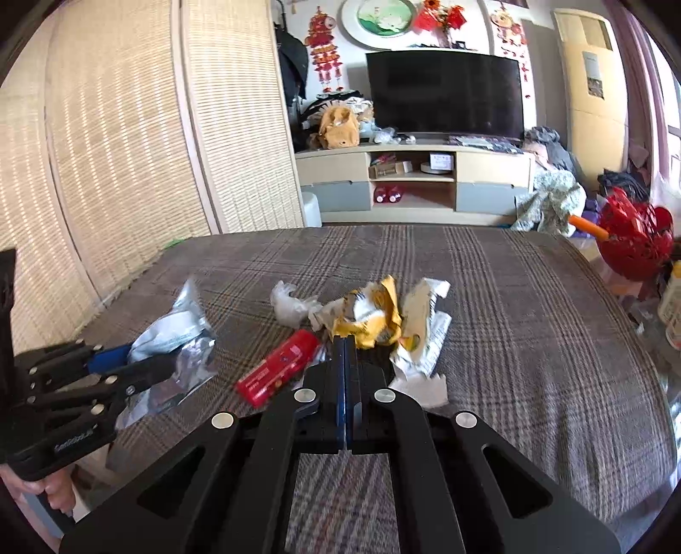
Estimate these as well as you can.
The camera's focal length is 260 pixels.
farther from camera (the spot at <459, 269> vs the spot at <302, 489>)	The spot at <459, 269>.
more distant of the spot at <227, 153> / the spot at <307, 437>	The spot at <227, 153>.
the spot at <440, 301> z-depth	30.6 centimetres.
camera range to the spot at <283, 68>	129.7 centimetres.
